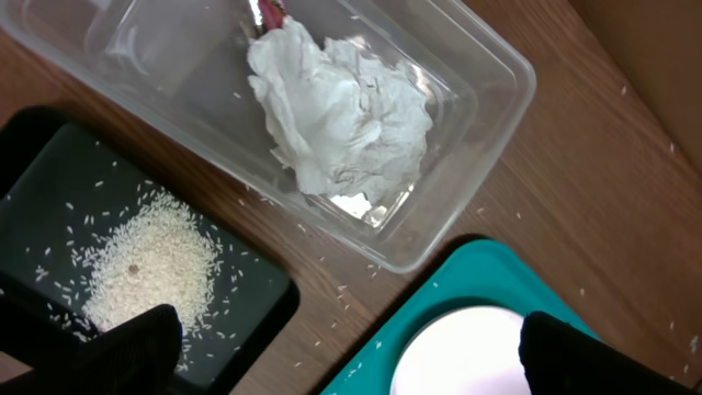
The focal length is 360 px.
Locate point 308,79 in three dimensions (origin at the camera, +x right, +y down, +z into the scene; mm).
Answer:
(-37, -102, 305)

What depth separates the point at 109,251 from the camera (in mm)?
324

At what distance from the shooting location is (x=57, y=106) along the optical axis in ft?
1.003

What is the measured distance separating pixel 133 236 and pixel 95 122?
0.106 m

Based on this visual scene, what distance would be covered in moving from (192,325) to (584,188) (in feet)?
1.452

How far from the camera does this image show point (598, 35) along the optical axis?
37.5 cm

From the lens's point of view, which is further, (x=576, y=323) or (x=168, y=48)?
(x=576, y=323)

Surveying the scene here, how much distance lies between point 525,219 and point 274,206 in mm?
272

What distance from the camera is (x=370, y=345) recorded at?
0.374m

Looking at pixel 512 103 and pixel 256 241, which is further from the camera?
pixel 256 241

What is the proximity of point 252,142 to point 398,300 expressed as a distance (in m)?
0.220

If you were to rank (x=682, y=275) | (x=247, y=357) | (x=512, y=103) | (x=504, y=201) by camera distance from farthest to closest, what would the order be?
(x=682, y=275) → (x=504, y=201) → (x=247, y=357) → (x=512, y=103)

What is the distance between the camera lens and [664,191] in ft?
1.372

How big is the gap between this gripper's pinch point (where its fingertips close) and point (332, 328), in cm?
29.7

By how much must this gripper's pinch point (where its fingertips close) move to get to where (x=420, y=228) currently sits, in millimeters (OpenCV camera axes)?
(61, -7, 220)

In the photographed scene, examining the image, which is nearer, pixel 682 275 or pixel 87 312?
pixel 87 312

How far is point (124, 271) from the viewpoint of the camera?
1.077 feet

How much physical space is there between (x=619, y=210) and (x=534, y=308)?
152mm

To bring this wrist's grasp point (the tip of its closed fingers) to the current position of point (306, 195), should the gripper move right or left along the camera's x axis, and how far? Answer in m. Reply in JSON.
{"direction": "left", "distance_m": 0.043}

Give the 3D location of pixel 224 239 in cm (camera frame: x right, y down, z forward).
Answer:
(-12.2, 3.9, 34.0)

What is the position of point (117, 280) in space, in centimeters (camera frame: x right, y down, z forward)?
(-21.8, 7.6, 32.8)

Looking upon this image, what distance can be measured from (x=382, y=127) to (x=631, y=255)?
34.6 centimetres

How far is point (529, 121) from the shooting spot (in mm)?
379

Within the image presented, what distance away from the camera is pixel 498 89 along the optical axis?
292 millimetres

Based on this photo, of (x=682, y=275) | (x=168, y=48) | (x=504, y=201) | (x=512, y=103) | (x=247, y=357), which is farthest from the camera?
(x=682, y=275)

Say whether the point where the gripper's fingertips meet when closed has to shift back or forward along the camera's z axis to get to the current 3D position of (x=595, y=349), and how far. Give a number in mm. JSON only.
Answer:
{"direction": "back", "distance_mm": 25}

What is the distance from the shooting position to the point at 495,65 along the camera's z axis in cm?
27.3
